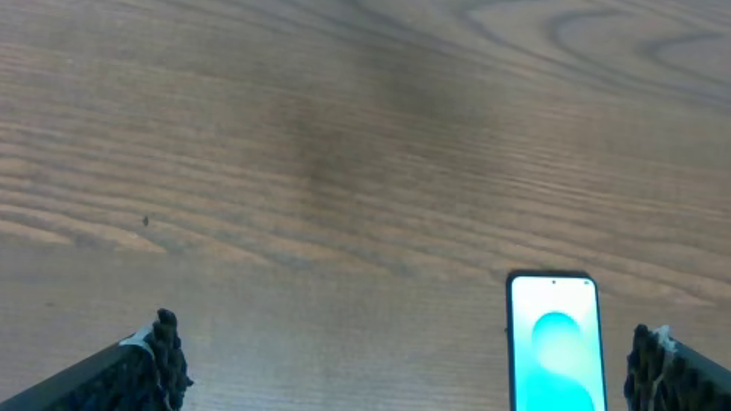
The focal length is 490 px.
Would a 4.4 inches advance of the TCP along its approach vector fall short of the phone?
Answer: yes
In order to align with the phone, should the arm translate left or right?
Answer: right
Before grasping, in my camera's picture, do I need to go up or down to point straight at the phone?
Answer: down
